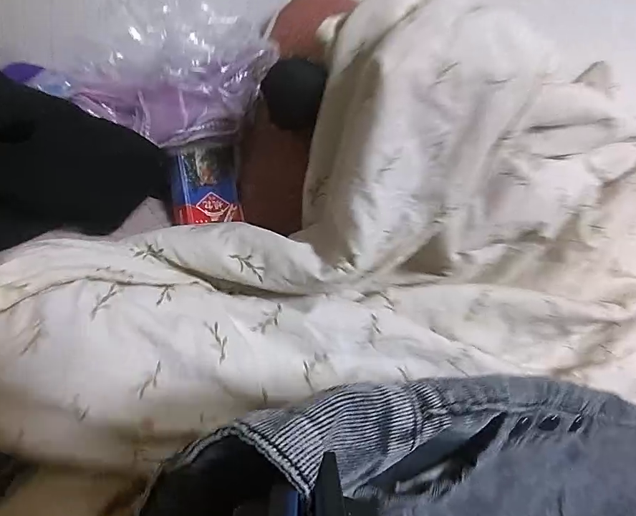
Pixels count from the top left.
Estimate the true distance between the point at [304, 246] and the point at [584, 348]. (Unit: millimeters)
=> 310 mm
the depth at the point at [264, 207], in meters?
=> 0.38 m
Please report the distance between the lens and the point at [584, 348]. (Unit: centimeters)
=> 38 cm
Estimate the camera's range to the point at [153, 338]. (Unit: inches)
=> 10 in
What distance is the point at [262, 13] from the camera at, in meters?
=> 0.50 m
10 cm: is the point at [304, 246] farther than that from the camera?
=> Yes
